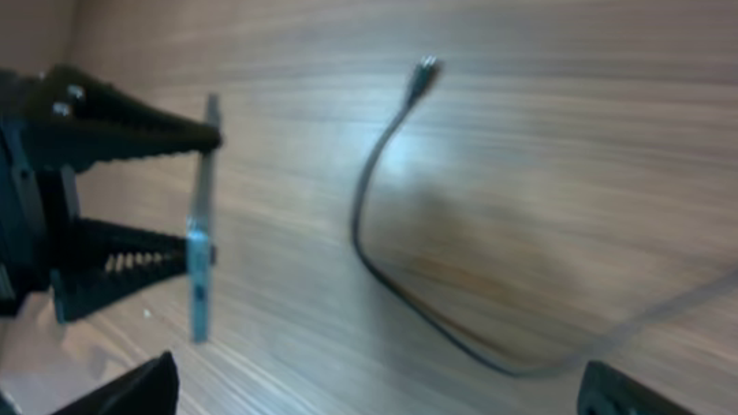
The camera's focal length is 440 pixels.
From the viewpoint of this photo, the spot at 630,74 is 27.1 centimetres away.
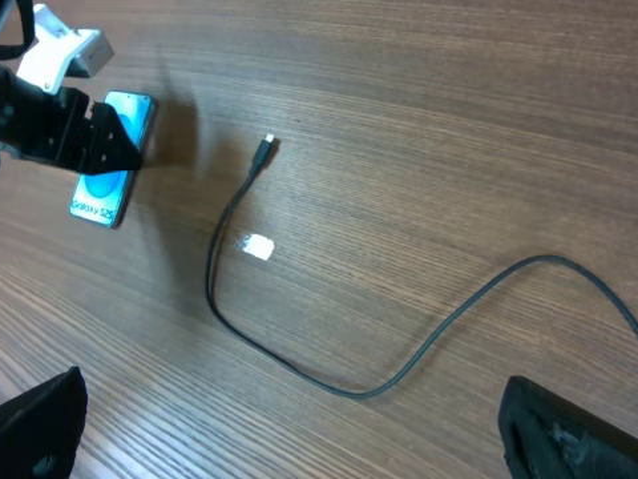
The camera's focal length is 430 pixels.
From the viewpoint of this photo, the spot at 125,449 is 38.5 centimetres away.
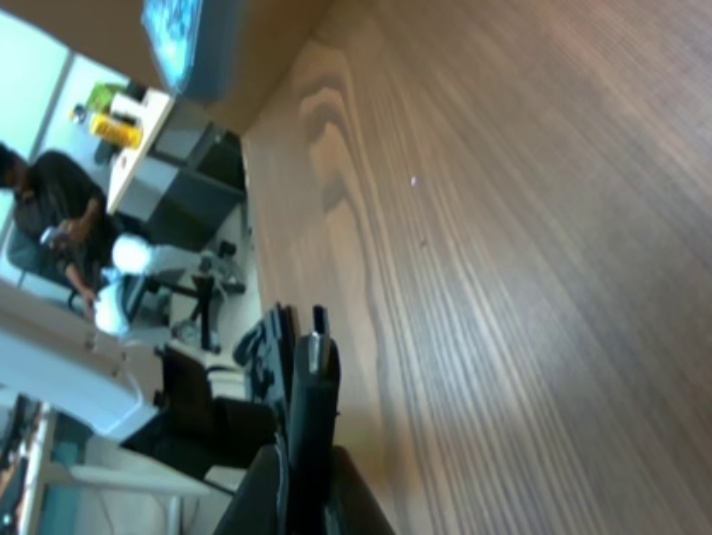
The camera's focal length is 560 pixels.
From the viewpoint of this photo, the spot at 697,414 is 27.4 centimetres away.
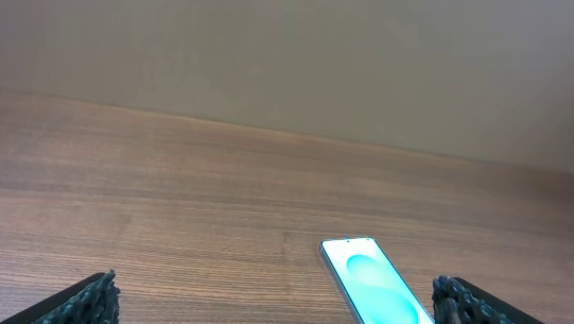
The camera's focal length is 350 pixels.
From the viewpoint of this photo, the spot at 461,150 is 70.3 centimetres away.
